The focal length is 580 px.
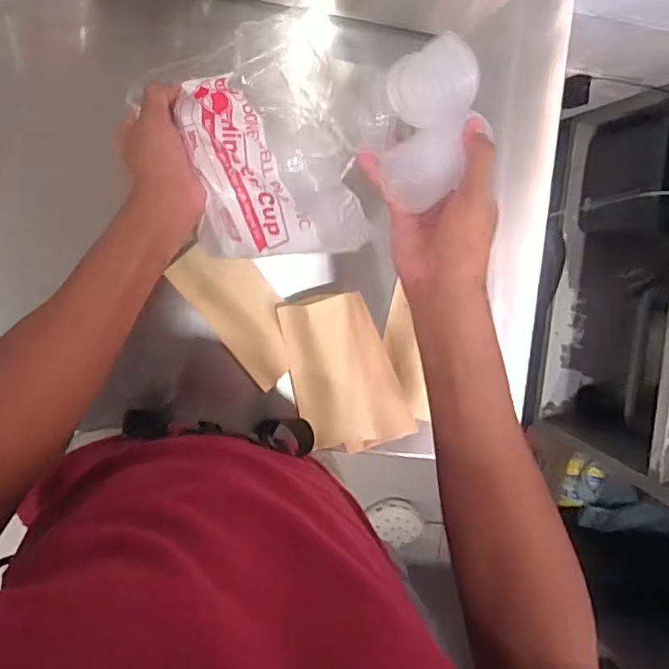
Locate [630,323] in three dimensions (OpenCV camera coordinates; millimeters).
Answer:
(636, -40, 1333)

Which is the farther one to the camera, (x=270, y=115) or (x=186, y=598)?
(x=270, y=115)

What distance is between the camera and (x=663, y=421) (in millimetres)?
1090

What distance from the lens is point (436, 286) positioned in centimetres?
40.3

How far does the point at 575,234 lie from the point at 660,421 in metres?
0.47

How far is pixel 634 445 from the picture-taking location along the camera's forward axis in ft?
4.23

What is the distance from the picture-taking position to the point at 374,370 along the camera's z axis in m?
0.61

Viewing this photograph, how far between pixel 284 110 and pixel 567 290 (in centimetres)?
114.1

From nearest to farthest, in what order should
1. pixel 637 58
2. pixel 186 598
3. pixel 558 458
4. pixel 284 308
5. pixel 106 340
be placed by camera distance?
pixel 186 598
pixel 106 340
pixel 284 308
pixel 637 58
pixel 558 458

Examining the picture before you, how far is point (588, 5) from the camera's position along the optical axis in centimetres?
72.6

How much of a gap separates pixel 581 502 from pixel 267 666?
1256 mm

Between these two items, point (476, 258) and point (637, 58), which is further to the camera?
point (637, 58)

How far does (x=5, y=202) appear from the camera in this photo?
20.95 inches

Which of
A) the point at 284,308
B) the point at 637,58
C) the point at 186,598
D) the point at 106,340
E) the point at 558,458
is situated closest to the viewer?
the point at 186,598

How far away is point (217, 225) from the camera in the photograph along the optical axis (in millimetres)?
484

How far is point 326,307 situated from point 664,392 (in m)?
0.78

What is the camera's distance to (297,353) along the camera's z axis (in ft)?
1.93

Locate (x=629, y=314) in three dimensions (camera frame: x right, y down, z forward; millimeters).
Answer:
(636, -58, 1335)

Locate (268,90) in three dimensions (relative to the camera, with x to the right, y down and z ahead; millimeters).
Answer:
(-49, -183, 406)

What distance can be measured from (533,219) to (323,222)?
11.48 inches

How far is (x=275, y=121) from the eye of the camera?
413 millimetres

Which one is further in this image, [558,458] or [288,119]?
[558,458]

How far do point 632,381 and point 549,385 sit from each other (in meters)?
0.17
